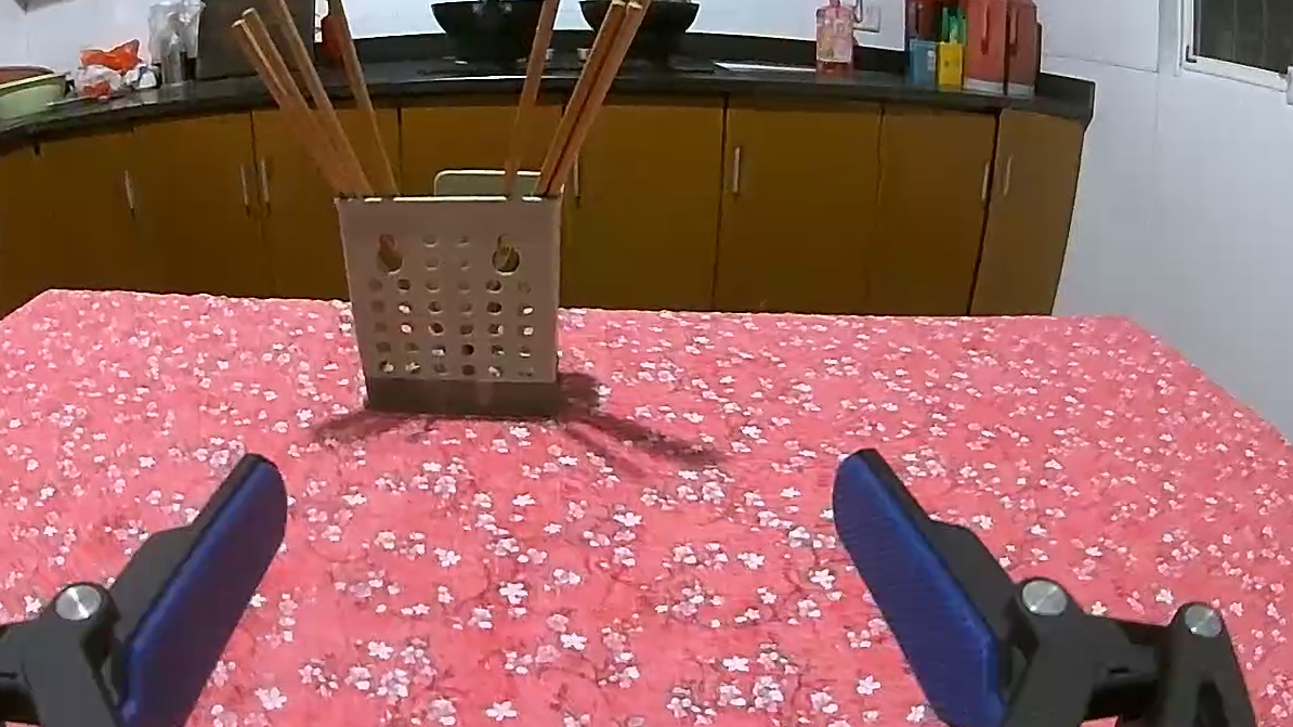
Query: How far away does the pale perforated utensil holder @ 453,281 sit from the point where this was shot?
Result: ~39.0 cm.
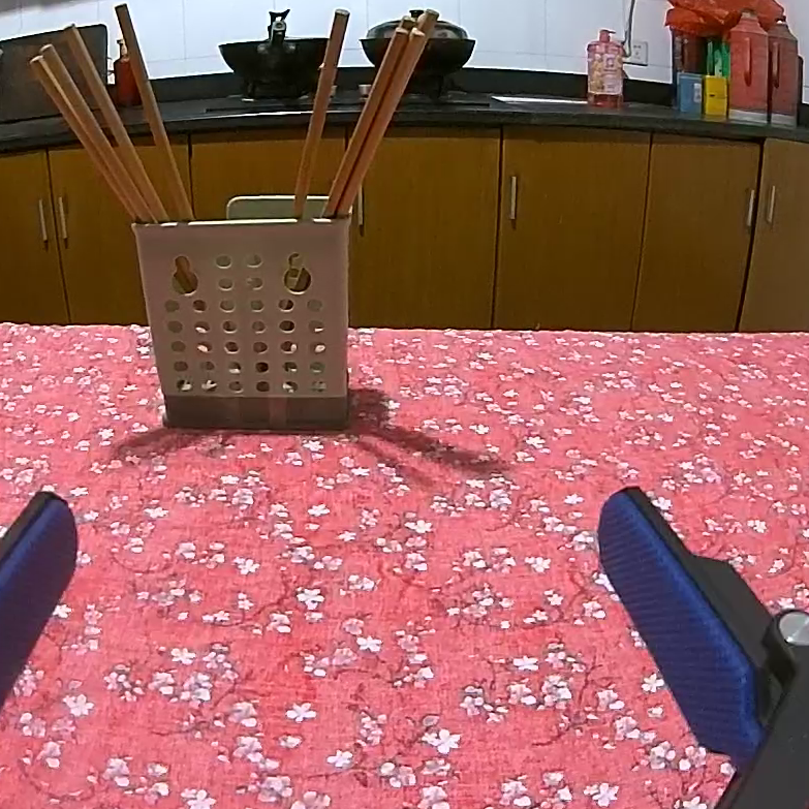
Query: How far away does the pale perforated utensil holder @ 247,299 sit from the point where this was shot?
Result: ~38.9 cm.
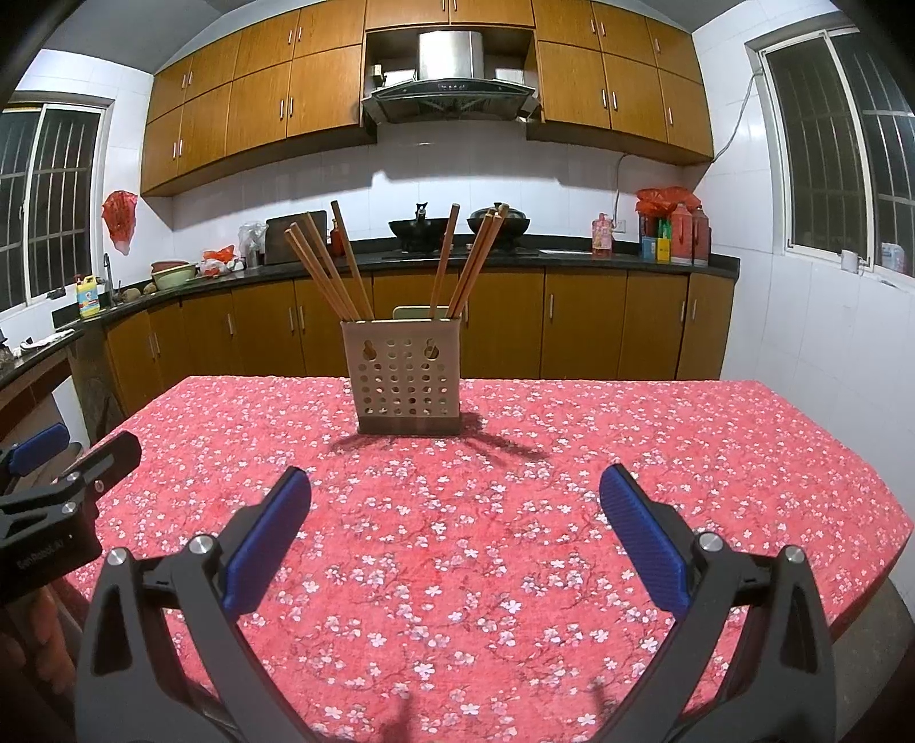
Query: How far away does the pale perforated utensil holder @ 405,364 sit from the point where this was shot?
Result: ~39.1 cm.
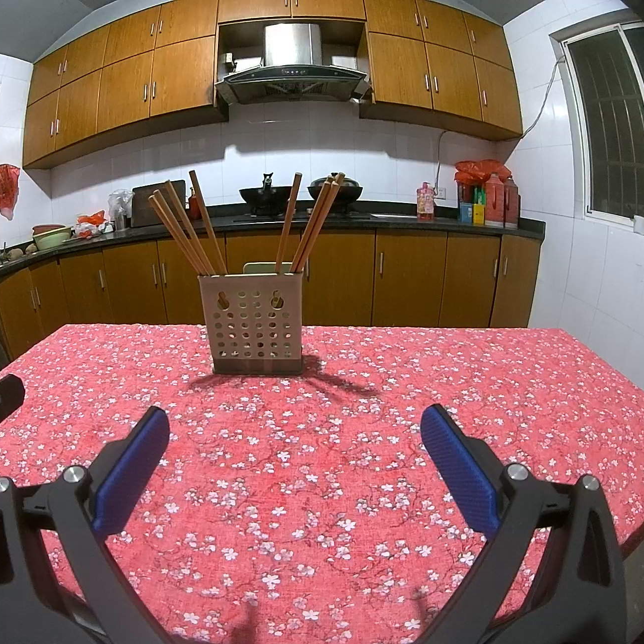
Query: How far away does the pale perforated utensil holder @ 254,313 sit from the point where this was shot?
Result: ~39.0 cm.
